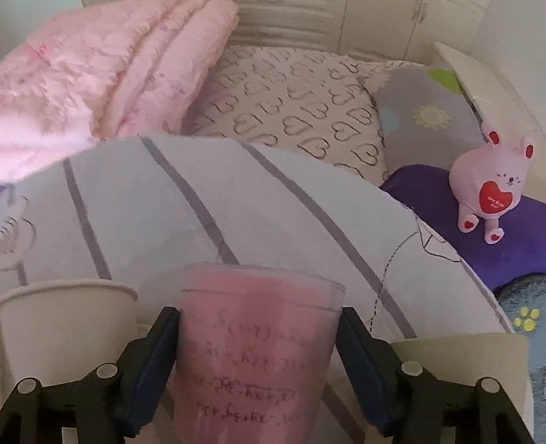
farther target (the point at <190, 261>, the point at <273, 159>):
The point at <273, 159>
the point at <151, 35> distance from lens:
71.1 centimetres
the point at <434, 142> depth estimate:
67.2 centimetres
